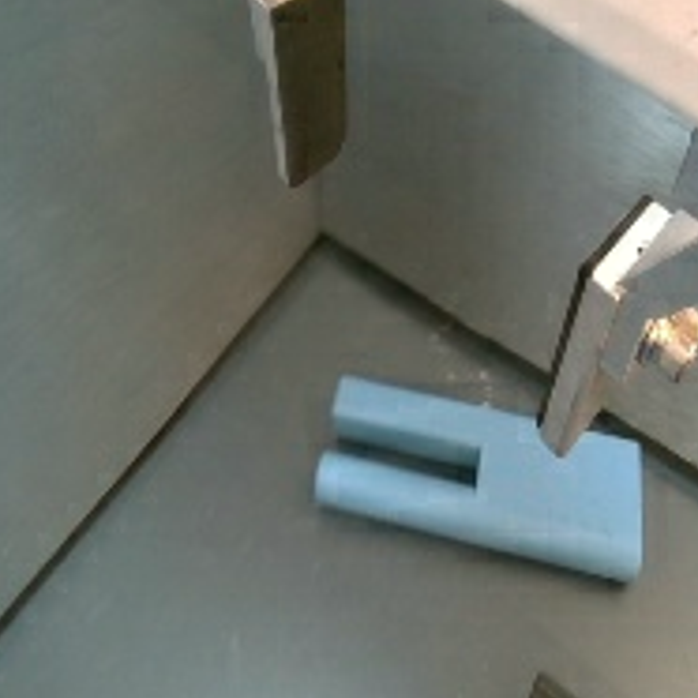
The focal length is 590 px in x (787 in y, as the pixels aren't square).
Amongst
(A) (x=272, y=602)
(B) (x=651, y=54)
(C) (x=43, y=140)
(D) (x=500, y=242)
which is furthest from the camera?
(D) (x=500, y=242)

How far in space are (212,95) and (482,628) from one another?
0.839ft

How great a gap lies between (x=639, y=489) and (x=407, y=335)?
0.458 ft

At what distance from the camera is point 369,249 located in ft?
1.180

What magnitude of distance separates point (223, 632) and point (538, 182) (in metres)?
0.232

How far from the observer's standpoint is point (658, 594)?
257 millimetres

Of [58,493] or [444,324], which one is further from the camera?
[444,324]

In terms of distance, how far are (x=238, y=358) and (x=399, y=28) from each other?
0.173 meters

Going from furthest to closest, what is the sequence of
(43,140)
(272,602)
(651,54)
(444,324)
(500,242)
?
1. (444,324)
2. (500,242)
3. (43,140)
4. (272,602)
5. (651,54)

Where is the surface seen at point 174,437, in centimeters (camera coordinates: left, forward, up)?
(9.2, 31.8, -3.6)

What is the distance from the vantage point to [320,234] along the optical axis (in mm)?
377

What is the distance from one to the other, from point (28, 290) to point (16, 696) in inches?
5.35

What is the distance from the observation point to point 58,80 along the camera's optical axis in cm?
29.6

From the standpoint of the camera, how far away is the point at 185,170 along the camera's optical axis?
0.328 m

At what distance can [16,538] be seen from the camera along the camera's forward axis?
273 mm

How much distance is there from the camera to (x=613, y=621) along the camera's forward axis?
252mm

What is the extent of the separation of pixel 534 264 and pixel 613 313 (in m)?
0.210

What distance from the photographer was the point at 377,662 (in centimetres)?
25.3

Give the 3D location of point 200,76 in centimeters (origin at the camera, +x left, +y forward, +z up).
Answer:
(8.1, 33.6, 11.3)

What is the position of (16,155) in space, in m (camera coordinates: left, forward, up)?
(0.153, 0.284, 0.067)

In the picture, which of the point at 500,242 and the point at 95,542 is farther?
the point at 500,242

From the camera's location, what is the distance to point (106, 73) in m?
0.308
